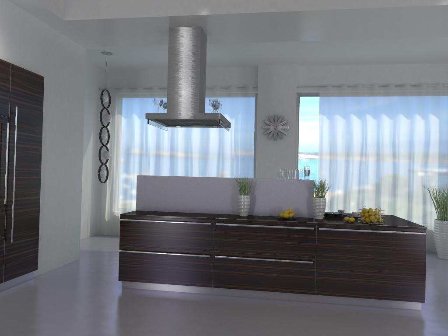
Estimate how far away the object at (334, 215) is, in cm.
476.0
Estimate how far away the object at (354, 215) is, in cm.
472.9
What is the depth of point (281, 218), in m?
4.399
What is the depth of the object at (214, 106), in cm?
505.8
